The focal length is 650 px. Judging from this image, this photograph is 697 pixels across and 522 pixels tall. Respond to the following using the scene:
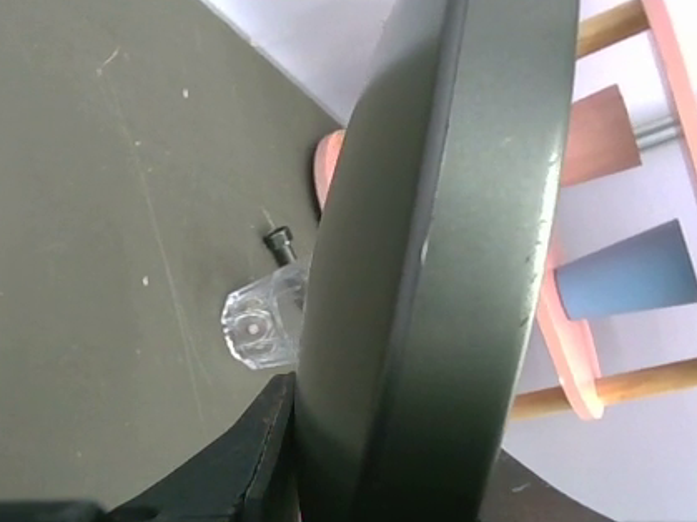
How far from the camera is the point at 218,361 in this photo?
48.4 centimetres

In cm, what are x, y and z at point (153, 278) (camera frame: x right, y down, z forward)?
(-13.5, 1.3, 45.4)

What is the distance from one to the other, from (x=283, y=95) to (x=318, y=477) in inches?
25.62

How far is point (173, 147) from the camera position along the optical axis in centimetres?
51.9

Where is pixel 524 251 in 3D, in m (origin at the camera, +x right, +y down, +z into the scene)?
(0.019, -0.001, 0.072)

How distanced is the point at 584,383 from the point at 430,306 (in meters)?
0.663

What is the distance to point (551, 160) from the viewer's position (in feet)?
0.239

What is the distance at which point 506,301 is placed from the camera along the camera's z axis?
7.2 cm

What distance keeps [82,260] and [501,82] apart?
37.9cm

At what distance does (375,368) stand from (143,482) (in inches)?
14.26

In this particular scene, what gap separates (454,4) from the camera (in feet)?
0.252

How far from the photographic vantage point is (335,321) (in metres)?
0.097

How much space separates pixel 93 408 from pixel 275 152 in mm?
347

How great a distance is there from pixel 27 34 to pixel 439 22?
42.5 cm

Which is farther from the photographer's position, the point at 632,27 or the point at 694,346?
the point at 694,346

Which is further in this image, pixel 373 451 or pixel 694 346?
pixel 694 346

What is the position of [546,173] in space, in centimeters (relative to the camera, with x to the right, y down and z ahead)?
(2.2, -1.0, 7.3)

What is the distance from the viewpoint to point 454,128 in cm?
7.3

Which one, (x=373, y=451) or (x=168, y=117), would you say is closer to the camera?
(x=373, y=451)

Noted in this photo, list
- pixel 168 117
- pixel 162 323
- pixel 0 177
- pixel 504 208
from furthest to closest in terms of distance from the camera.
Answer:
1. pixel 168 117
2. pixel 162 323
3. pixel 0 177
4. pixel 504 208

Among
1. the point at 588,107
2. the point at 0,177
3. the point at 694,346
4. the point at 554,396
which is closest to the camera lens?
the point at 0,177

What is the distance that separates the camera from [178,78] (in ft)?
1.811

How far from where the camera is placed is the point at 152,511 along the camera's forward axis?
72 millimetres
